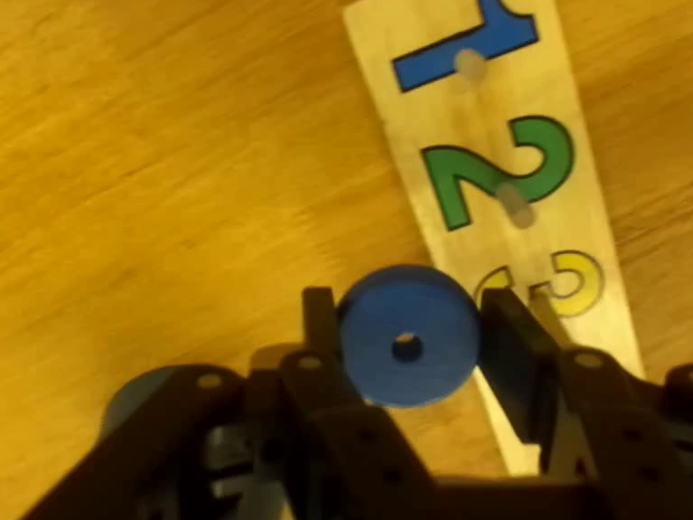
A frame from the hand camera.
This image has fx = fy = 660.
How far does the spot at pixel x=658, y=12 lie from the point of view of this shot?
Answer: Depth: 0.193 m.
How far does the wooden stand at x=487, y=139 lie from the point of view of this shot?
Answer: Depth: 0.206 m.
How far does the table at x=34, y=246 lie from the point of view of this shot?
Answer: Depth: 0.220 m.
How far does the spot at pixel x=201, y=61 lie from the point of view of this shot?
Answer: Depth: 0.195 m.
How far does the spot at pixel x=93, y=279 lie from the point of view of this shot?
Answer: Depth: 0.226 m.
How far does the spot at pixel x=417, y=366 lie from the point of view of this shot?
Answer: Depth: 0.174 m.
